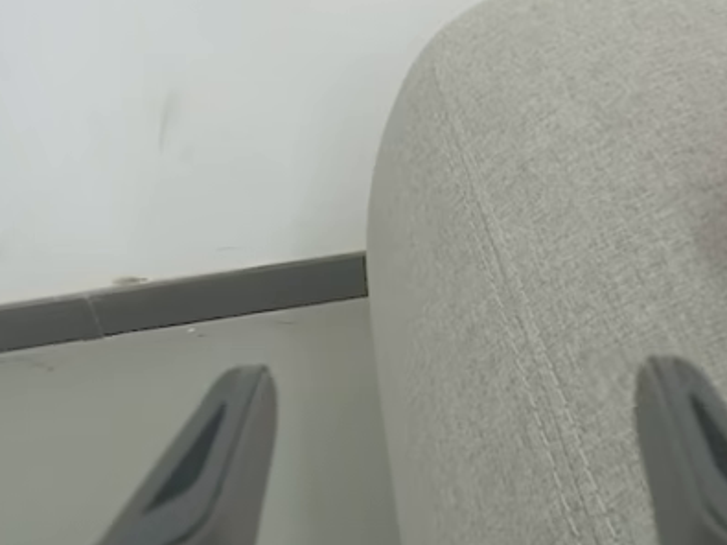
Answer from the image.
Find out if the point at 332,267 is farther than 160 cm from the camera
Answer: No.
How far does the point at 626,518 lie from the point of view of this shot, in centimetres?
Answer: 19.0 cm.
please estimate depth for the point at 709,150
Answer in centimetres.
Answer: 26.2 cm.
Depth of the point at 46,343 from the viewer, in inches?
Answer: 32.6 in.
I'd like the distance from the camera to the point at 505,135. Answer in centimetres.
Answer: 32.0 cm.
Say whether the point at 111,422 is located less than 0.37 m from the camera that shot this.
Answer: No.
